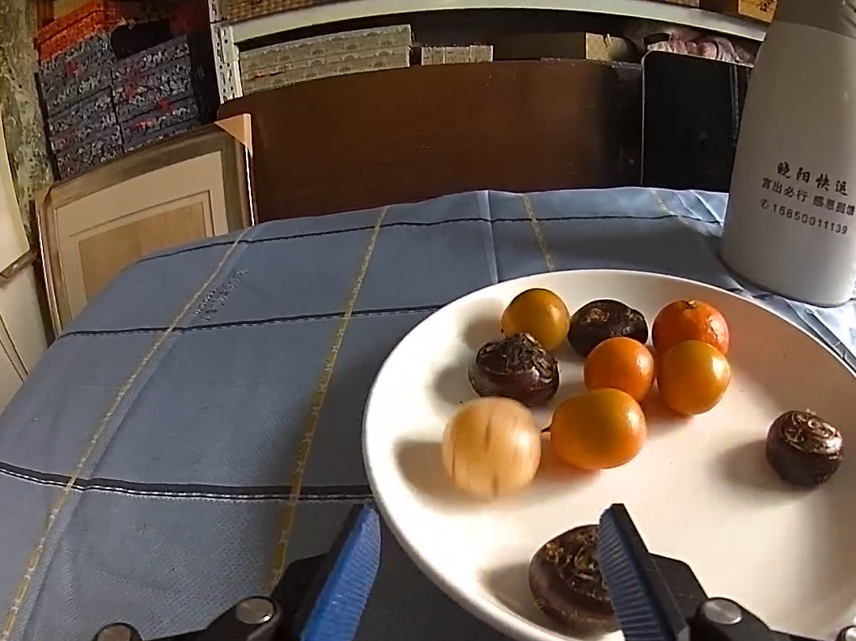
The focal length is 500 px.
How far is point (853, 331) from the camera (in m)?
0.323
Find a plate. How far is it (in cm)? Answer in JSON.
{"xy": [802, 555], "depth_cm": 17.2}
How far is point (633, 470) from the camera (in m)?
0.219
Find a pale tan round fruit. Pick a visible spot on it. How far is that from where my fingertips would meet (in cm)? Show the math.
Where the fingertips would meet: pixel (486, 522), depth ≈ 13.1 cm
Pale tan round fruit: pixel (492, 435), depth ≈ 19.0 cm
Forward = object depth - fingertip depth = 19.0 - 13.1 = 5.9 cm
Right of the fingertips ≈ 0.2 cm
Down from the fingertips ≈ -1.9 cm
Straight-line distance = √(forward² + right² + down²) = √(5.9² + 0.2² + (-1.9)²) = 6.2 cm
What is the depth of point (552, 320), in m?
0.267
